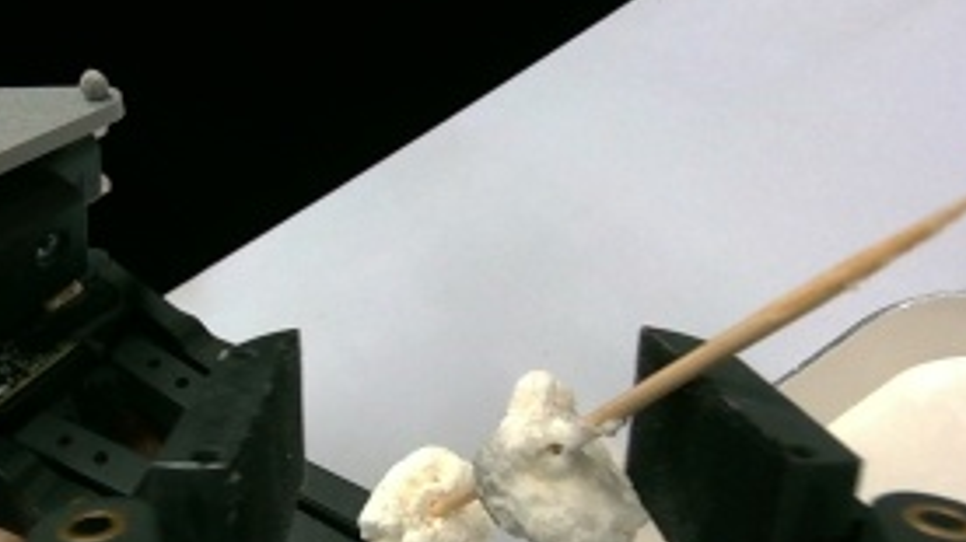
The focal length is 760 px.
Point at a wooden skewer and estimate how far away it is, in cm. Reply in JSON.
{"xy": [722, 351], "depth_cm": 8.6}
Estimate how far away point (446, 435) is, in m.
0.283
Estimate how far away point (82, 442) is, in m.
0.173
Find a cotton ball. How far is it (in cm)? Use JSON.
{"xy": [558, 494], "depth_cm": 9.1}
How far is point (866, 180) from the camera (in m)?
0.280
